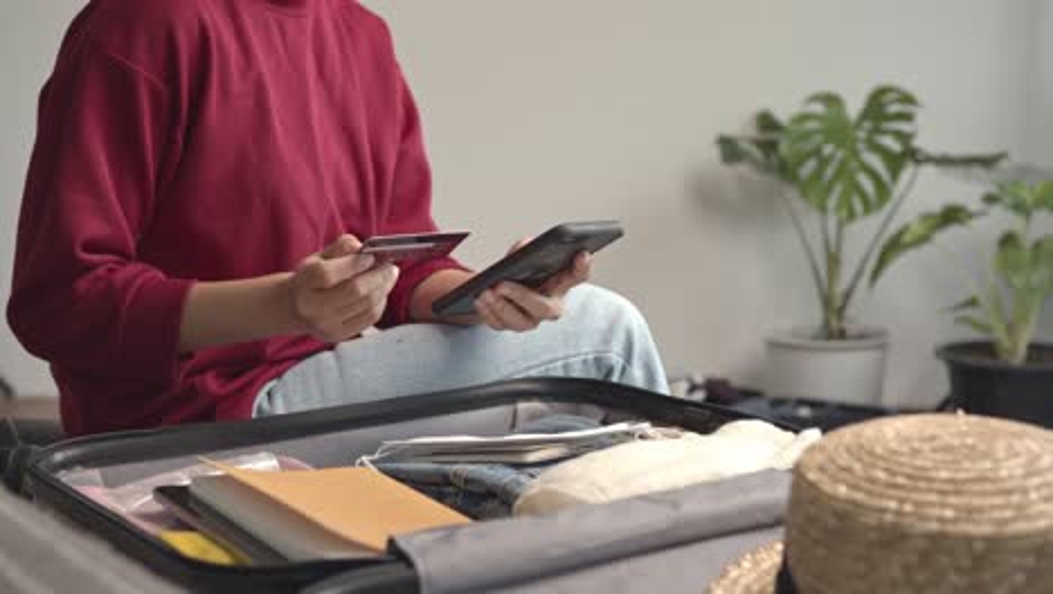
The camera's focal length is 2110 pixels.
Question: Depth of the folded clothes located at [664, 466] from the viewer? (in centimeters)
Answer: 140.7

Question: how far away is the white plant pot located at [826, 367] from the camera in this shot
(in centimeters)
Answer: 306.4

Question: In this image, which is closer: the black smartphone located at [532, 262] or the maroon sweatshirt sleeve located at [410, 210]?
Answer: black smartphone

